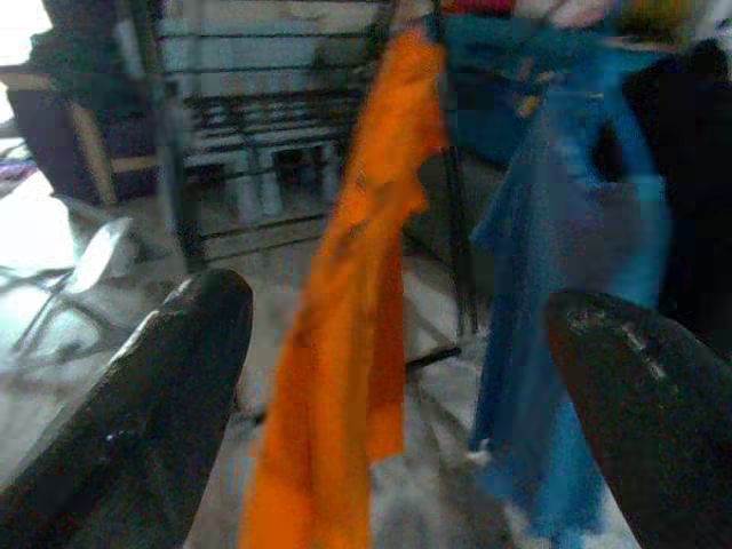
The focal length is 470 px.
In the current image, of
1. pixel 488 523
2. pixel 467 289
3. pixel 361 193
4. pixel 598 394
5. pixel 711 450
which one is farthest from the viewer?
pixel 467 289

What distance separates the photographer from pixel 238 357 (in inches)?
3.75

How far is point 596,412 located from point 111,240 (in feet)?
4.067

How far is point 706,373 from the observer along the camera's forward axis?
0.066 metres

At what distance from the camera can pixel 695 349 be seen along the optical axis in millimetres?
70

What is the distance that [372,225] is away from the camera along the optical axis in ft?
1.104

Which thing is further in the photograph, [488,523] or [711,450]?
[488,523]

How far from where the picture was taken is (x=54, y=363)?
3.309 ft

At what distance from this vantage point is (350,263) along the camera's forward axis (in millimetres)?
325

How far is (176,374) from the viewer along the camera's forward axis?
0.066m

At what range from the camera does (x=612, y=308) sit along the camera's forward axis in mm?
84

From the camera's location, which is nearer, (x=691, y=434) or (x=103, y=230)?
(x=691, y=434)

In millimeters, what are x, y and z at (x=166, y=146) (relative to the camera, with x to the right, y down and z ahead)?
(-321, -203, 730)

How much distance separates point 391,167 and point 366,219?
0.047 m

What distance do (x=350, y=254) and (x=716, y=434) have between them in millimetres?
273

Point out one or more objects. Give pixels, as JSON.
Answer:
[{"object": "blue shirt", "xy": [572, 262]}, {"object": "orange shirt", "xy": [353, 286]}]

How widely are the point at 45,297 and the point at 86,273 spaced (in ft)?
0.899

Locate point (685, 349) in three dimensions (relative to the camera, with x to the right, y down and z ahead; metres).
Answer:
(0.048, 0.011, 0.070)
